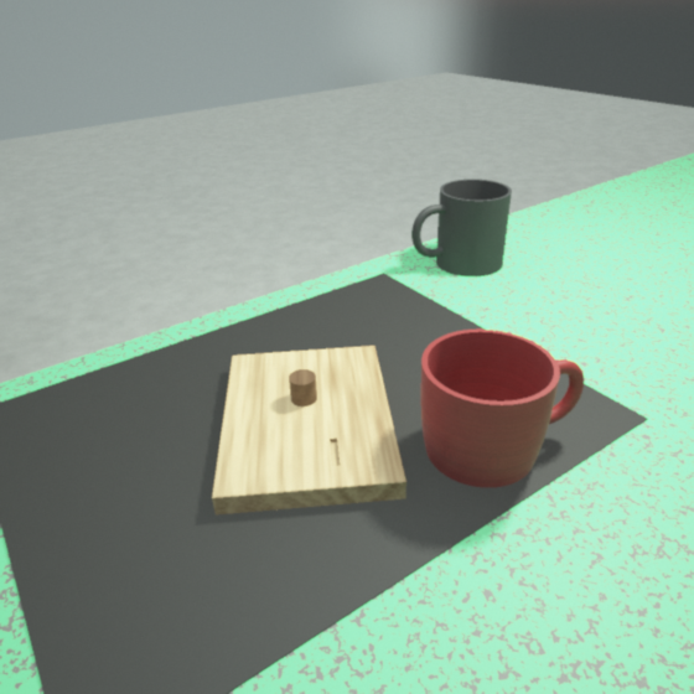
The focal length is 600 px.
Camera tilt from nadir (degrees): 58 deg
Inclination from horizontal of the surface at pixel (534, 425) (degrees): 88 deg
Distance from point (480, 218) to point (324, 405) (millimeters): 296 mm
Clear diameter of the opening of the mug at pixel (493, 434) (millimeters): 80 mm
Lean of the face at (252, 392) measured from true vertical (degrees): 90 deg
